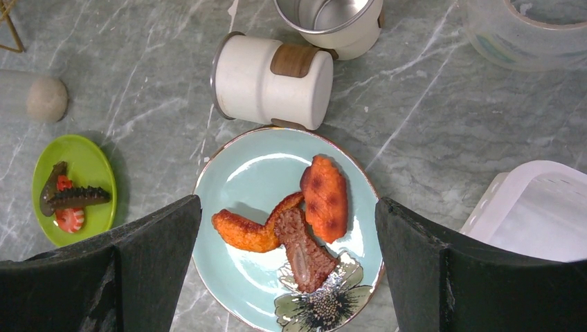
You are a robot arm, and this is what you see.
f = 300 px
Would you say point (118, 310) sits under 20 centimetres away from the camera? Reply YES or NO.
YES
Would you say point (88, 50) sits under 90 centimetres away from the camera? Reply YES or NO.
YES
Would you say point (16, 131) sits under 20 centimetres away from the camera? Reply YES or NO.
NO
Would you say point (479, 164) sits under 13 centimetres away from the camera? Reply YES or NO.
NO
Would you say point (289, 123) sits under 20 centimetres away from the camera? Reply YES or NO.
NO
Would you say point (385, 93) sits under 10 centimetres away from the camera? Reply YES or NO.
NO
